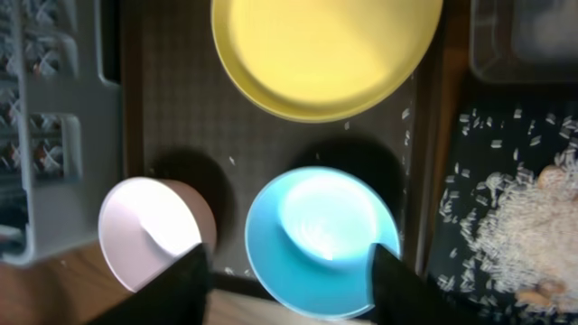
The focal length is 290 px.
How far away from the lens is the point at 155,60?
303 millimetres

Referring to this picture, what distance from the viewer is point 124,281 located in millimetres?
291

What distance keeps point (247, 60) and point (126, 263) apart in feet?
0.786

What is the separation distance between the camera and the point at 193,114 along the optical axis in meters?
0.297

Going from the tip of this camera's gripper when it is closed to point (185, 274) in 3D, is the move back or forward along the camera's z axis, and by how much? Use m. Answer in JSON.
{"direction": "back", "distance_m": 0.021}

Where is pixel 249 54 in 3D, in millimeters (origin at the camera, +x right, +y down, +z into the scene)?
(-34, -99, 271)

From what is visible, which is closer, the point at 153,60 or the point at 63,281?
the point at 153,60

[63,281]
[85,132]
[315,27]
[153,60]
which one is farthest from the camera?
[63,281]

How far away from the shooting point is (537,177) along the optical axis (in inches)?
8.50

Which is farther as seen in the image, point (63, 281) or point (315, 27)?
point (63, 281)

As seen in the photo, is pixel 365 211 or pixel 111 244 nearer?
pixel 365 211

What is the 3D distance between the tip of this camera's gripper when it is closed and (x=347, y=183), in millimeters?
157

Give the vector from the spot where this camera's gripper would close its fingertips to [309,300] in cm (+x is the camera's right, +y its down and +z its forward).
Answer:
(1.9, 8.1, 14.9)

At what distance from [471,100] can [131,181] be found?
29.6cm

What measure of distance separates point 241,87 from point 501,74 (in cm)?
20.4

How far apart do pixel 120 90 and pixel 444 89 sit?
311 mm

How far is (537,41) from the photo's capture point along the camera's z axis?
20.3 centimetres

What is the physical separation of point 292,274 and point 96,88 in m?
0.260

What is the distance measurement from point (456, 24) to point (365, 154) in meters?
0.121

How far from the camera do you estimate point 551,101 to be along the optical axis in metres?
0.209

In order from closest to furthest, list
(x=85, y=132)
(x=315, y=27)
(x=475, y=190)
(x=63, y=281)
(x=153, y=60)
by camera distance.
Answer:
1. (x=475, y=190)
2. (x=315, y=27)
3. (x=85, y=132)
4. (x=153, y=60)
5. (x=63, y=281)

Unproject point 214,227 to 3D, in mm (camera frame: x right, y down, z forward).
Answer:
(-72, 66, 295)

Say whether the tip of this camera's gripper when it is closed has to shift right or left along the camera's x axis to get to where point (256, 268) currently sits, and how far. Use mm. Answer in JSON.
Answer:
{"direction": "left", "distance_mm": 24}

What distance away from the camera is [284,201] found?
27.0cm

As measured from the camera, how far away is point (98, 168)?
0.971 feet

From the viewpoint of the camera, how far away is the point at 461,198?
234mm

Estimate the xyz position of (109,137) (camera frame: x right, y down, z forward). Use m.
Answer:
(-0.184, -0.024, 0.304)
